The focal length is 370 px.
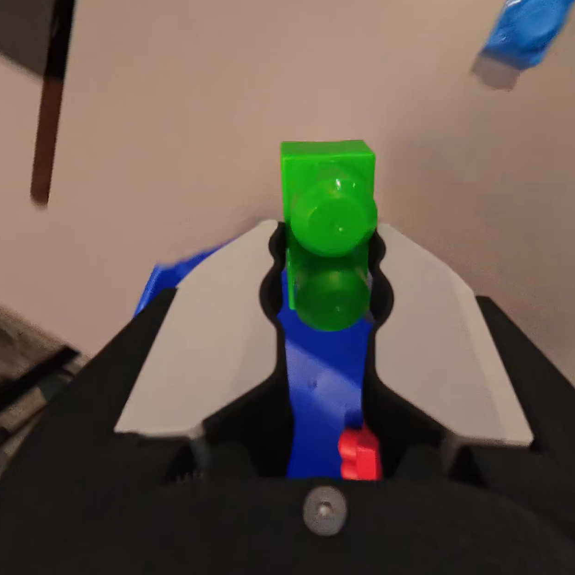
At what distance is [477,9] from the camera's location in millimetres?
208

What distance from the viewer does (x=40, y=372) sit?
3.496ft

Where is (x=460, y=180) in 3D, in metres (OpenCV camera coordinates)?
(0.129, -0.079, 0.254)

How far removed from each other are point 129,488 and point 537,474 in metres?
0.062

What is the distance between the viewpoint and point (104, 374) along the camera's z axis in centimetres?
7.8

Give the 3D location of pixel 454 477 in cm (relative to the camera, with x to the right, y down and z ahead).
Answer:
(3.0, 3.4, 6.6)

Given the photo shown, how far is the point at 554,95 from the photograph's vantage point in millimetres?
213

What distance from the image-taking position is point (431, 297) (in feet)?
0.294

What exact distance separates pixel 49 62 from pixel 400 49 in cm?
29.4

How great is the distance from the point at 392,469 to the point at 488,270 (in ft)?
0.691

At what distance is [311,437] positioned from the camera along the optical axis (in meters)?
0.411

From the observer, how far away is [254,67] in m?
0.269

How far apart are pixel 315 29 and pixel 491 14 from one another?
115 mm

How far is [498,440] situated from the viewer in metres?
0.061

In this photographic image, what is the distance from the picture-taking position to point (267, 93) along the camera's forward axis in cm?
27.4

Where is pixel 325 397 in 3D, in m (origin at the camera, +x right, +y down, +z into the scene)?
(0.042, 0.108, 0.380)
